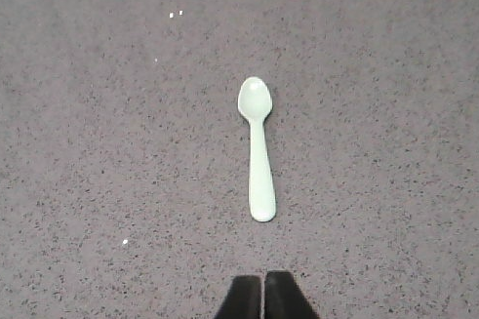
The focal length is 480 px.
the spoon at 254,98 forward separation from fingertips along the approach axis: 0.36 m
